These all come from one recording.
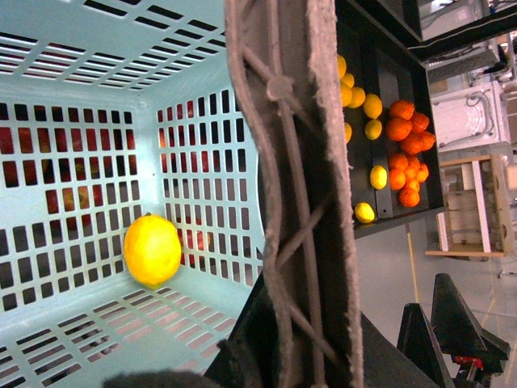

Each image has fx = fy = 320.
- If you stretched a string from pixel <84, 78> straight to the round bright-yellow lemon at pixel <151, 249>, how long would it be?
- The distance is about 15.0 centimeters.
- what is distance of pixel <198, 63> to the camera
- Somewhere near 25.9 centimeters.
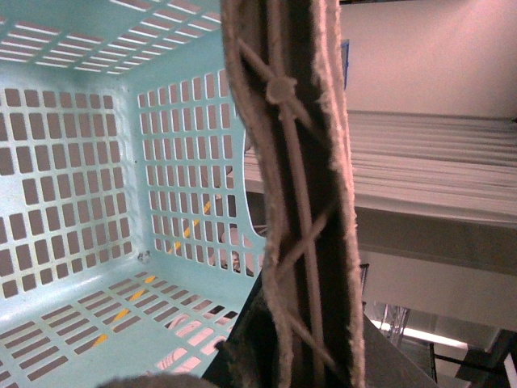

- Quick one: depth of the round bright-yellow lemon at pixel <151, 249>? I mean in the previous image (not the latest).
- It's roughly 27.0 centimeters from the lens.
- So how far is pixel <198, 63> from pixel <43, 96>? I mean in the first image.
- Estimated: 13.5 centimeters.
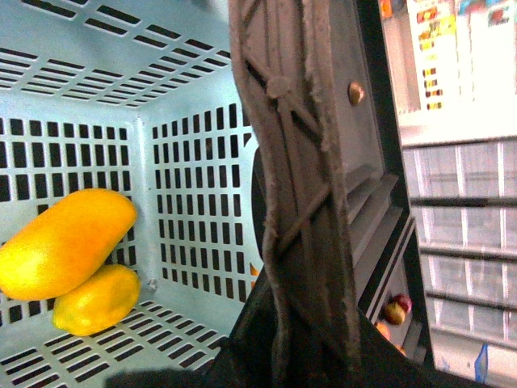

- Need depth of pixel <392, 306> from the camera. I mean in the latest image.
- Close to 100.8 centimeters.
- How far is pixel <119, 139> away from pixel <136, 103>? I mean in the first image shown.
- About 4.0 centimeters, straight-line.
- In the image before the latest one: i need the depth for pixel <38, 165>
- Its depth is about 27.2 centimeters.
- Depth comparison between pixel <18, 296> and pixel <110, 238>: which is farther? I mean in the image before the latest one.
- Pixel <110, 238> sits farther back.
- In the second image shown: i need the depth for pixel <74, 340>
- Roughly 25.4 centimeters.
